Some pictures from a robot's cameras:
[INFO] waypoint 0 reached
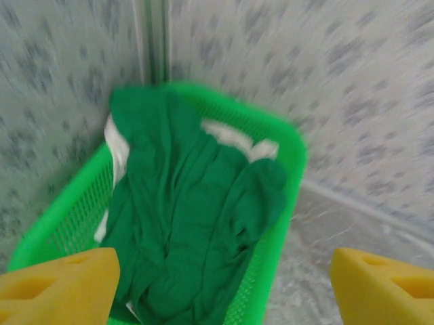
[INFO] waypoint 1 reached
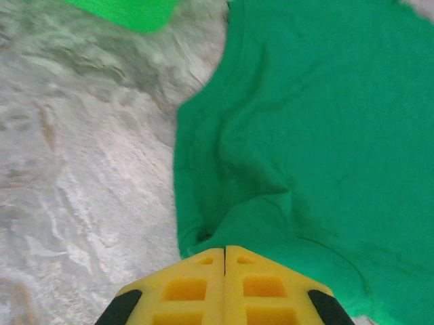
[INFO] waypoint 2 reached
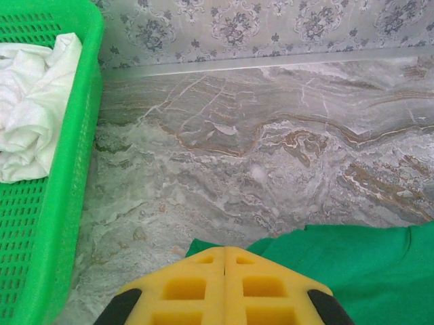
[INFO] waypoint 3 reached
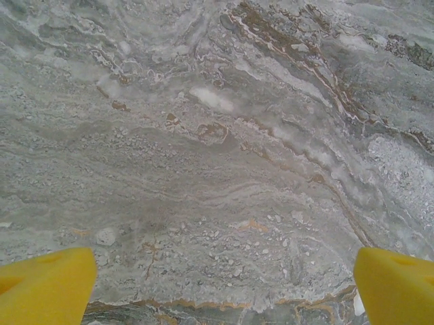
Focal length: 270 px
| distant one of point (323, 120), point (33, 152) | point (323, 120) |
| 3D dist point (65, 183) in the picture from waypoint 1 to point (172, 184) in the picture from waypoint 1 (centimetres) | 10 |
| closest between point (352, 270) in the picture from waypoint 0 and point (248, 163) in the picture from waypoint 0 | point (352, 270) in the picture from waypoint 0 |
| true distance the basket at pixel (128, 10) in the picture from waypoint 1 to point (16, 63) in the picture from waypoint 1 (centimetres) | 13 |
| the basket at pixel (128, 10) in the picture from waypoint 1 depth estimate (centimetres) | 26 |
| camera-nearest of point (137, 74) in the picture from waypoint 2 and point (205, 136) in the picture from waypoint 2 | point (205, 136) in the picture from waypoint 2 |
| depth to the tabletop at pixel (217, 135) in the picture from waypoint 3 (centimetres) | 19 |
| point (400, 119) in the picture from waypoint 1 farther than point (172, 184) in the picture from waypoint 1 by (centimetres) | 8 |
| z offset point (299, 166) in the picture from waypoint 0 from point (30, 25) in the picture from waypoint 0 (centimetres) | 16 |
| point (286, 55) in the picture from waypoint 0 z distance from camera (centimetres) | 35 |
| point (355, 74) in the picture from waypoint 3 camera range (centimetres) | 24 |
